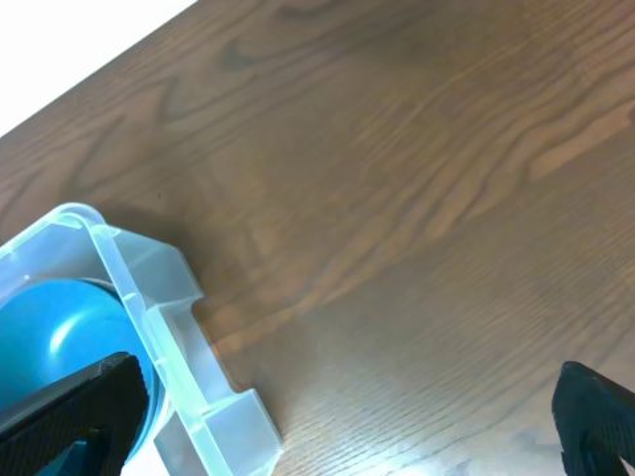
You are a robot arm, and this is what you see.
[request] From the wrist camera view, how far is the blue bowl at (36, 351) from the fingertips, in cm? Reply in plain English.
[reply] The gap between the jaw tips and the blue bowl at (36, 351) is about 40.5 cm.
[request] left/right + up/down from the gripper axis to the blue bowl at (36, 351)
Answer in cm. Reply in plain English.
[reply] The alignment correction needed for the blue bowl at (36, 351) in the end effector's frame is 27.8 cm to the left and 18.2 cm down.
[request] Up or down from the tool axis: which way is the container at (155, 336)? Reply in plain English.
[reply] In the gripper's frame, the vertical direction toward the container at (155, 336) is down.
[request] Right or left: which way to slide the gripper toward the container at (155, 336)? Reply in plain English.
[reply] Relative to my fingers, the container at (155, 336) is on my left.
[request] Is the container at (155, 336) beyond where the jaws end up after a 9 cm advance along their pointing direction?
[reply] yes
